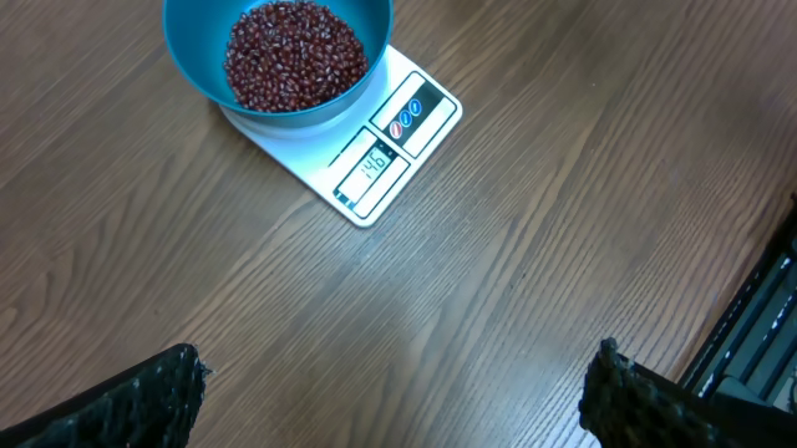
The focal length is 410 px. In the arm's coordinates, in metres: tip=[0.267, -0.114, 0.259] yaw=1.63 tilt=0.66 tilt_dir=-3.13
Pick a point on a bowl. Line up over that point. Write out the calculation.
Bowl: pixel (201, 20)
Where the gripper would land: (386, 324)
Offset right in the image ≈ -0.154 m
Offset up in the image ≈ 0.240 m
Image right, in the arm's axes = (cos(yaw), sin(yaw)) = (cos(1.63), sin(1.63)) = (-0.059, 0.998)
Image up, in the arm's axes = (-sin(yaw), cos(yaw)) = (-0.998, -0.059)
Move = offset right × image right + offset up × image up = -0.154 × (-0.059, 0.998) + 0.240 × (-0.998, -0.059) = (-0.230, -0.168) m
Target = tip + move = (0.267, -0.114) + (-0.230, -0.168) = (0.037, -0.282) m
Distance to move = √((-0.230)² + (-0.168)²) = 0.285 m
Already lined up (within 0.02 m)? 0.285 ≥ 0.02, so no
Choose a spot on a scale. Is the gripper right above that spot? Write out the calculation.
Scale: pixel (355, 156)
Where the gripper would land: (386, 324)
Offset right in the image ≈ -0.030 m
Offset up in the image ≈ 0.147 m
Image right, in the arm's axes = (cos(yaw), sin(yaw)) = (cos(1.63), sin(1.63)) = (-0.059, 0.998)
Image up, in the arm's axes = (-sin(yaw), cos(yaw)) = (-0.998, -0.059)
Move = offset right × image right + offset up × image up = -0.030 × (-0.059, 0.998) + 0.147 × (-0.998, -0.059) = (-0.145, -0.039) m
Target = tip + move = (0.267, -0.114) + (-0.145, -0.039) = (0.122, -0.153) m
Distance to move = √((-0.145)² + (-0.039)²) = 0.150 m
Lined up (within 0.02 m)? 0.150 ≥ 0.02, so no
